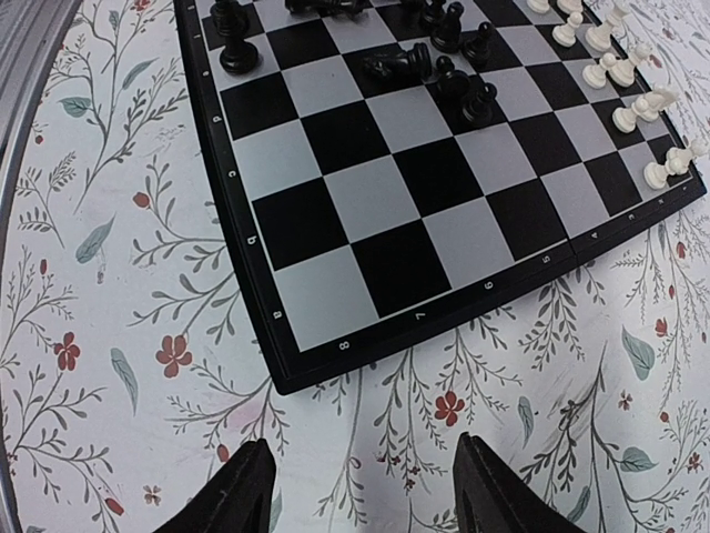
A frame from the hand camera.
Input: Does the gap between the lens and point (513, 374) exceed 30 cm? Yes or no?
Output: no
